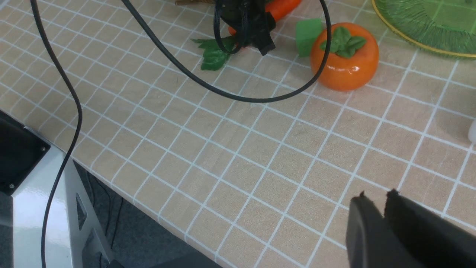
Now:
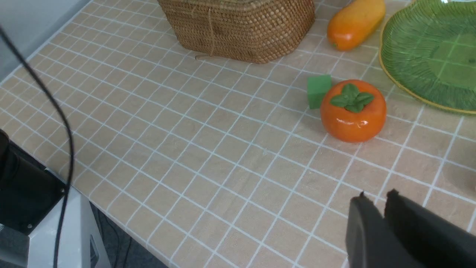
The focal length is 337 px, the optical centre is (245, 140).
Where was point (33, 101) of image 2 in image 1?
[5, 57]
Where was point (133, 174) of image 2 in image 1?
[116, 130]
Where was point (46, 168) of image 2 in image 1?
[24, 126]
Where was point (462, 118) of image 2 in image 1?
[457, 62]
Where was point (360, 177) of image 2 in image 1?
[350, 126]
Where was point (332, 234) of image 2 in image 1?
[321, 184]
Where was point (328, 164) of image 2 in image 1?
[318, 114]
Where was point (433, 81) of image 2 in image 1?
[427, 24]
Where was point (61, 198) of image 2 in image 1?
[43, 157]
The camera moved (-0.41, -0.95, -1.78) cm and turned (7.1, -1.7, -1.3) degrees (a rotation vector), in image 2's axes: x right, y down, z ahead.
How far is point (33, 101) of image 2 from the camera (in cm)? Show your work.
In image 1: (5, 57)
Lens distortion: small
With the camera's turn undone = (5, 57) rotated by (-7.1, 1.7, 1.3) degrees = (26, 96)
Disparity in x = 26 - 33 = -7 px, too small to triangulate
Depth ≈ 75.4 cm
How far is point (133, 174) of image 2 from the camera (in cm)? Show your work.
In image 1: (116, 130)
Lens distortion: small
With the camera's turn undone = (116, 130) rotated by (-7.1, 1.7, 1.3) degrees = (127, 169)
Disparity in x = 127 - 133 = -6 px, too small to triangulate
Depth ≈ 55.2 cm
